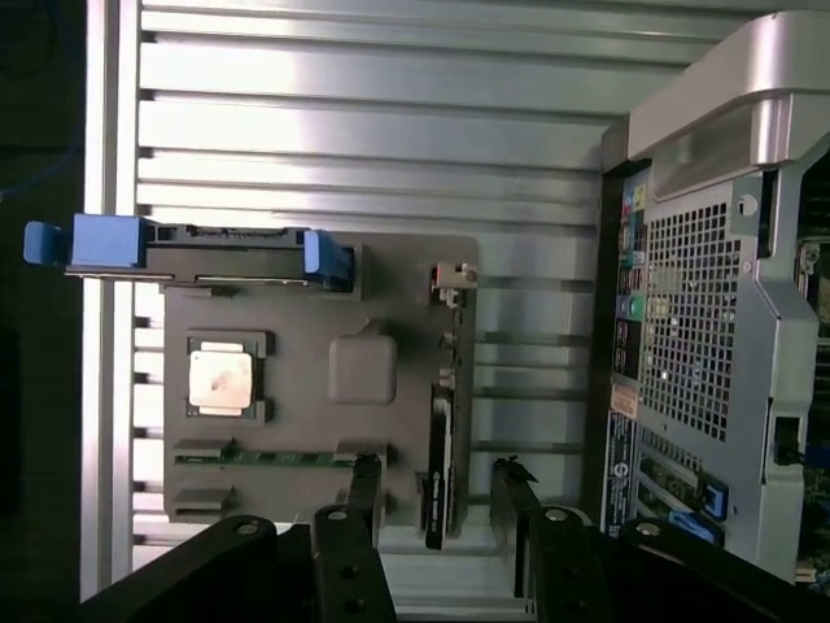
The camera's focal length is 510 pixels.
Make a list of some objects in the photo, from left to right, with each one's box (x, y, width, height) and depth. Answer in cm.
gray motherboard mockup: [165, 234, 312, 302], 35.9 cm
green RAM stick: [175, 449, 178, 21], 34.4 cm
silver computer case: [603, 12, 227, 568], 23.3 cm

